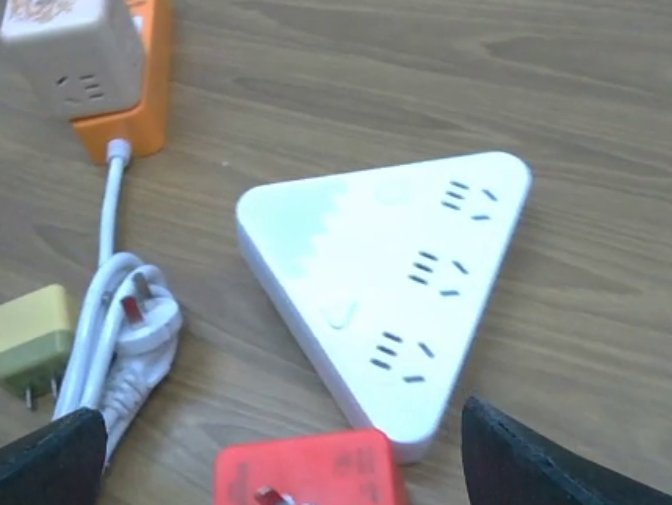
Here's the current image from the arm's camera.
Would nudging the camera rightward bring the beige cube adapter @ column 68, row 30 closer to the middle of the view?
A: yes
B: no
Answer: B: no
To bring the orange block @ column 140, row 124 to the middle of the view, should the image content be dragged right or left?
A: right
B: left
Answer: A: right
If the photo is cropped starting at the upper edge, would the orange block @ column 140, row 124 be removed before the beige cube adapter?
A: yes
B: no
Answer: B: no
